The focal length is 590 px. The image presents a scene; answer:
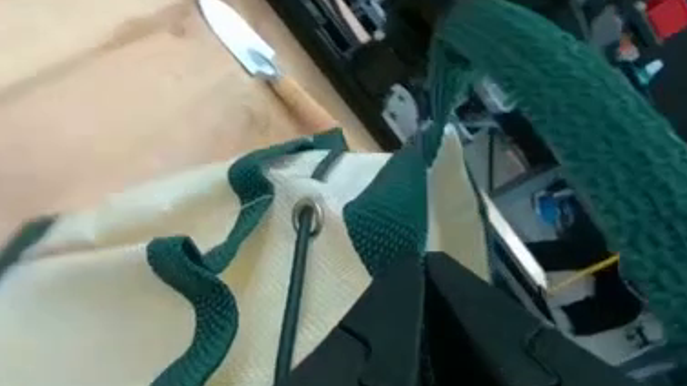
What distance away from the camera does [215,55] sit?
412mm

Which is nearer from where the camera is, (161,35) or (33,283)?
(33,283)

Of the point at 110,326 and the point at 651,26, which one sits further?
the point at 651,26

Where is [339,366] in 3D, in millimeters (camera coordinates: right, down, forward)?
(0, 19, 65)

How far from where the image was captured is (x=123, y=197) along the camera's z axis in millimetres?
266

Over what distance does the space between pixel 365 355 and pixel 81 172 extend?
24.0 cm

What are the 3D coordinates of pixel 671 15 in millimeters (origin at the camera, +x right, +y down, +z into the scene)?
(1052, -569, 1849)

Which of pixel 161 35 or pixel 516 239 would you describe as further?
pixel 516 239

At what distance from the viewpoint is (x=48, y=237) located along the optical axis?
0.238 metres

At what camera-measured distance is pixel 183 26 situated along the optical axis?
0.397m

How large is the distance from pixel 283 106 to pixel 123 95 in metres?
0.152

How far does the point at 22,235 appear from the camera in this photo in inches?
9.20

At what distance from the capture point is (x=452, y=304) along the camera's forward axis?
8.2cm

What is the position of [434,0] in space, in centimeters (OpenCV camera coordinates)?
(7.6, -16.0, 48.8)

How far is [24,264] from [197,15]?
247 millimetres

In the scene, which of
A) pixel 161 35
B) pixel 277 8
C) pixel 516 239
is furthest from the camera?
pixel 516 239

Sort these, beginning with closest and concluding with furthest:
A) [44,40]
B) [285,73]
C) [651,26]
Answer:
[44,40]
[285,73]
[651,26]

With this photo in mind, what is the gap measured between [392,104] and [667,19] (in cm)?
170.7

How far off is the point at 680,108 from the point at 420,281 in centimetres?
472.8

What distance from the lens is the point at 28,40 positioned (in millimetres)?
285

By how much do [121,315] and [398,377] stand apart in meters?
0.182

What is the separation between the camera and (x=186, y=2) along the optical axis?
1.368ft

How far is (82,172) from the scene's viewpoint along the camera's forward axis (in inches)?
10.73
